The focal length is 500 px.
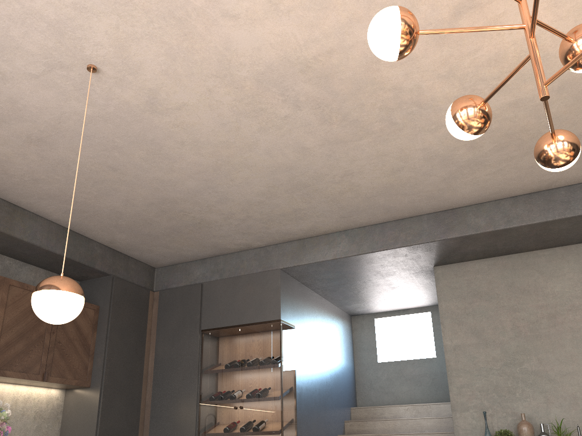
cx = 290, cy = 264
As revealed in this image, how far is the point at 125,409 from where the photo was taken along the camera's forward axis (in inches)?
210

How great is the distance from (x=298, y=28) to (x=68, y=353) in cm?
387

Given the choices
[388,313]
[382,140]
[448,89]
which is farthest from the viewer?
[388,313]

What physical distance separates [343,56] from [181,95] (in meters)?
1.05

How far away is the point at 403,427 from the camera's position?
242 inches

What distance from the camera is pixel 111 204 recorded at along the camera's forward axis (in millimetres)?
4603

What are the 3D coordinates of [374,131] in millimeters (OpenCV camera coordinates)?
(599, -955, 3613)

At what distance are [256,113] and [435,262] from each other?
2833 mm

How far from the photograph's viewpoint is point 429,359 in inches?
269

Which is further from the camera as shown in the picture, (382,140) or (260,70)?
(382,140)

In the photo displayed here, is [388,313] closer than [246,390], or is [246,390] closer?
[246,390]

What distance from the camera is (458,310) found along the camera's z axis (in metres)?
5.24

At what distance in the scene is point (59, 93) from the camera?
317 cm

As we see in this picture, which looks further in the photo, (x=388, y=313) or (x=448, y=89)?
(x=388, y=313)

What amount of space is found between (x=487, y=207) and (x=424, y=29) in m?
2.36

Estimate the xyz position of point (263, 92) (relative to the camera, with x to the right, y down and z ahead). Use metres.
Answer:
(-0.18, -1.09, 3.19)

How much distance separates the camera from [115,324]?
5413 mm

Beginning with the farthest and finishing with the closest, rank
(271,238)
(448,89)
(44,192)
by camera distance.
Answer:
(271,238)
(44,192)
(448,89)

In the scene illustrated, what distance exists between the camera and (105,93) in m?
3.18

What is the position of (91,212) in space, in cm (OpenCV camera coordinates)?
(-189, -49, 474)

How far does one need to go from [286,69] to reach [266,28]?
1.10 ft

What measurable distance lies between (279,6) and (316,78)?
58cm

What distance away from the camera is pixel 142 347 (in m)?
5.74
